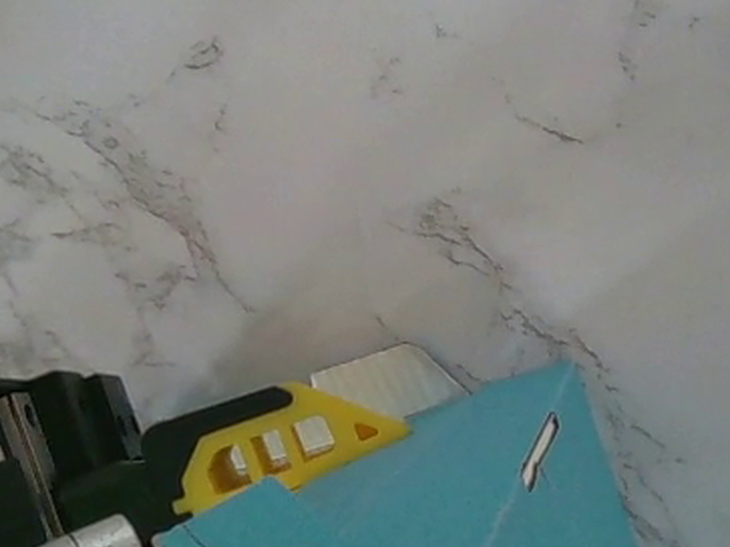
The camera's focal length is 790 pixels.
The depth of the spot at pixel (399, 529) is 136 millimetres.
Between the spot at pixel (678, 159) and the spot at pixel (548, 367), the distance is 63 millimetres.
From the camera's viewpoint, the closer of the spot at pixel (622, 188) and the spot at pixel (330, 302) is the spot at pixel (622, 188).
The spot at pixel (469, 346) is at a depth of 228 millimetres.
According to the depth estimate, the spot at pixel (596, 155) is 208 millimetres from the camera.
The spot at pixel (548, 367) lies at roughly 220 millimetres from the camera.
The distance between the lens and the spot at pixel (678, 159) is 202 millimetres.
